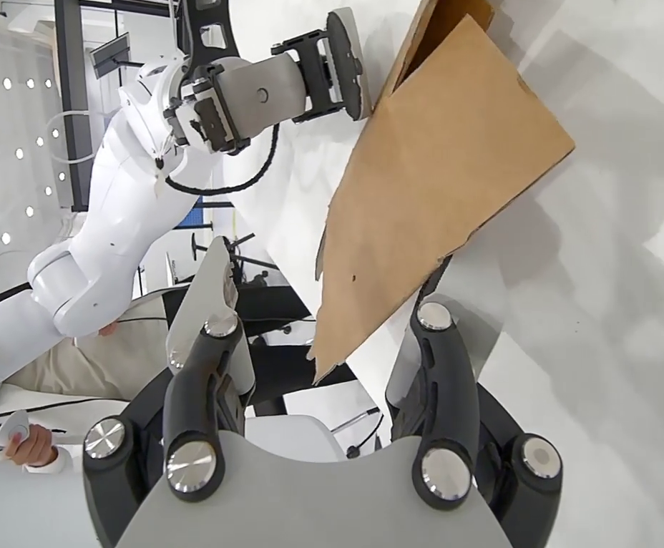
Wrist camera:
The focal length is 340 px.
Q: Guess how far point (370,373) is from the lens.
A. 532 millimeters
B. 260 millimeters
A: B.
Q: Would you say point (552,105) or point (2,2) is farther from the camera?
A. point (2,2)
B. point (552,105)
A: A.
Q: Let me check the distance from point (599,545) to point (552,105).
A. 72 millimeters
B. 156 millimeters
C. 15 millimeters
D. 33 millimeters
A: B.
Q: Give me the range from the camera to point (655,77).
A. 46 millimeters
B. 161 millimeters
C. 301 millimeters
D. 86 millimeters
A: D.
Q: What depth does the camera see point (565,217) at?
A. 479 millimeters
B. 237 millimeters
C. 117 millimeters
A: C.
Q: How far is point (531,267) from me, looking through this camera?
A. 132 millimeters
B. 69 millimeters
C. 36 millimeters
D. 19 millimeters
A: A.
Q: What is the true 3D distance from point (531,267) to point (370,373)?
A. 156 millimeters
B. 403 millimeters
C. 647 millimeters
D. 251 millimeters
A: A.
